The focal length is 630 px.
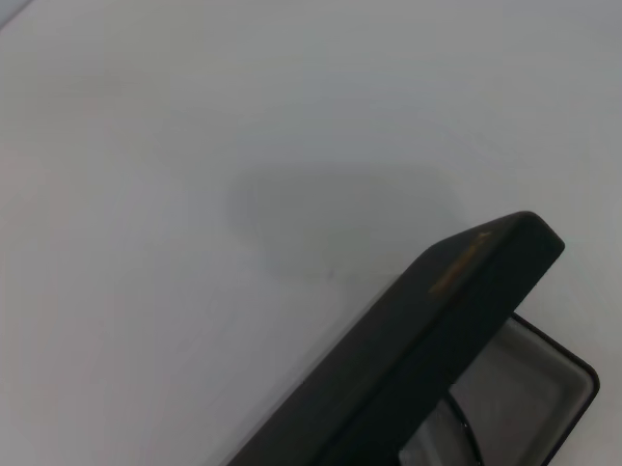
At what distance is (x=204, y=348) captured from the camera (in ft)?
0.848

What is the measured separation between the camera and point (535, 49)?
0.343 m

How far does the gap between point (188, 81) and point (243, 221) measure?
0.301 feet

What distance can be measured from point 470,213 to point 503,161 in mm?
34

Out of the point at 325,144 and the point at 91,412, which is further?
the point at 325,144

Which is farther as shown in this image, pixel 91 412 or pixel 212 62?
pixel 212 62

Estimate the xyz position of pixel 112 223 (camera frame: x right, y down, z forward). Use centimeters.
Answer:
(-9.0, -0.4, 28.8)

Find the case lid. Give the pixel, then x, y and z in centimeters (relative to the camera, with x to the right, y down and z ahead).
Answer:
(418, 349), at (3.1, 3.4, 18.4)

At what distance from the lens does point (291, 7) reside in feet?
1.178

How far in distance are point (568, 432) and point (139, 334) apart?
17.1 centimetres

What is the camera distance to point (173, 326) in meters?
0.263

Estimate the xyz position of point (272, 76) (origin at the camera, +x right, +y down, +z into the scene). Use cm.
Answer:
(-2.0, -8.2, 33.3)

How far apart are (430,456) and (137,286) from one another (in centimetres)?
13.8

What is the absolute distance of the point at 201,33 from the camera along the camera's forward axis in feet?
1.143

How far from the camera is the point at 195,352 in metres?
0.257

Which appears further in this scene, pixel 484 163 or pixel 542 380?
pixel 484 163

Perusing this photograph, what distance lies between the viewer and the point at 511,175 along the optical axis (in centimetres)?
30.2

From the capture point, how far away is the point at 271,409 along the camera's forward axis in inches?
9.69
